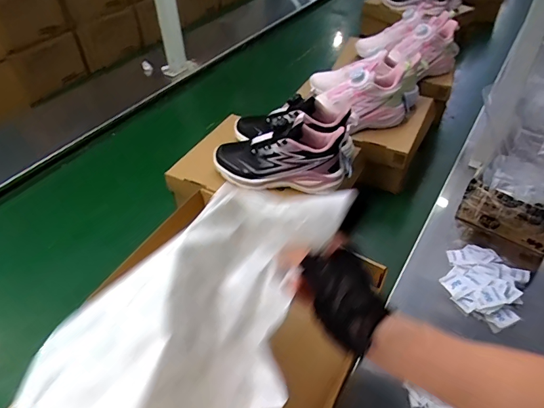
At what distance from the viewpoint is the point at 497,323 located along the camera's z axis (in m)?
0.602

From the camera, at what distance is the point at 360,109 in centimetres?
81.1

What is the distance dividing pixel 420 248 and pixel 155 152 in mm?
1087

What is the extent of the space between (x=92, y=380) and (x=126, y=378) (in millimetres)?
29

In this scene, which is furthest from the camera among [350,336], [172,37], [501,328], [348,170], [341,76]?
[172,37]

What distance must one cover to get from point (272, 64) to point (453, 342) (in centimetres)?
115.4

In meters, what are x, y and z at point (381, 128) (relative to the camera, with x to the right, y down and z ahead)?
(0.225, -0.156, 0.832)

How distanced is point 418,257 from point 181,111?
0.986 meters

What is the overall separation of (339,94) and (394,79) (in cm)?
12.2

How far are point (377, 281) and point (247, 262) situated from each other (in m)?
0.197

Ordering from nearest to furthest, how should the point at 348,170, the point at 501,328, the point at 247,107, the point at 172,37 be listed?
the point at 501,328 < the point at 348,170 < the point at 172,37 < the point at 247,107

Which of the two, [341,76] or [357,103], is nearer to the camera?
[357,103]

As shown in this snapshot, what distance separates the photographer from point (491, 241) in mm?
750

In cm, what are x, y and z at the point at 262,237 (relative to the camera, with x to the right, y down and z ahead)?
(-1.0, 3.2, 39.4)

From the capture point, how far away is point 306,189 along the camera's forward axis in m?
0.687

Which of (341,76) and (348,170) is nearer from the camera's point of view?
(348,170)

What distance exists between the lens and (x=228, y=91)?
4.451ft

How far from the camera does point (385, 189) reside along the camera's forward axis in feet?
2.827

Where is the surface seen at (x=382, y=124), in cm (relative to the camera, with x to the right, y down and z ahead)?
(22.8, -16.4, 83.1)

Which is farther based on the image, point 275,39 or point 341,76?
point 275,39

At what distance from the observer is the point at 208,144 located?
2.617ft

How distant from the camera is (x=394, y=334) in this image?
1.094ft

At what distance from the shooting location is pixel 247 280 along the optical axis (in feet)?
1.310
